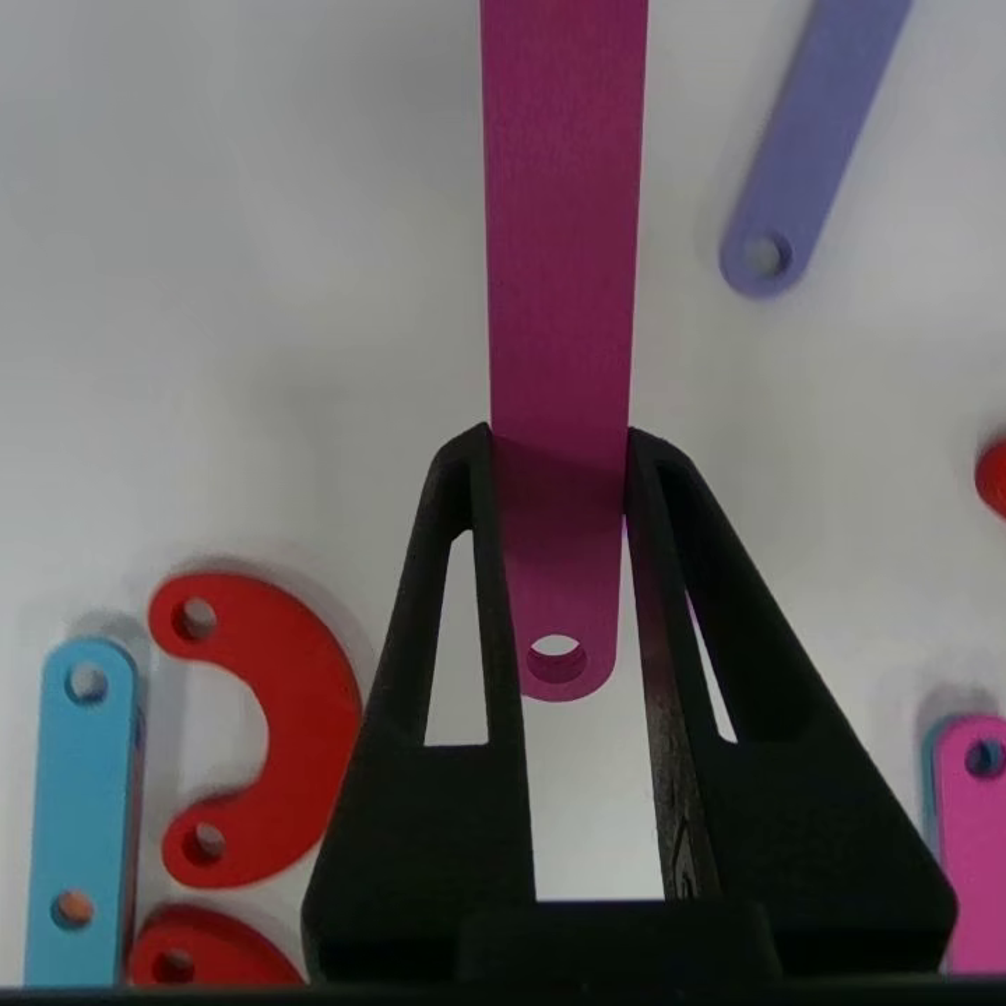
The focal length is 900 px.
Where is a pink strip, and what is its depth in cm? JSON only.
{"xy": [565, 46], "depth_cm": 9.8}
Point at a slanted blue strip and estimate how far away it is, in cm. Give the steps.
Pixel: (87, 780)
Edges: (34, 810), (133, 816)
Apparent size = sqrt((133 - 34)**2 + (816 - 810)**2) = 99 px
True size ~ 2.1 cm
Distance = focal length * true size / apparent size = 900 * 2.1 / 99 = 19.1 cm
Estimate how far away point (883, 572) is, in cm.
20.2
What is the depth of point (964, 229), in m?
0.200
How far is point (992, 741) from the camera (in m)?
0.194
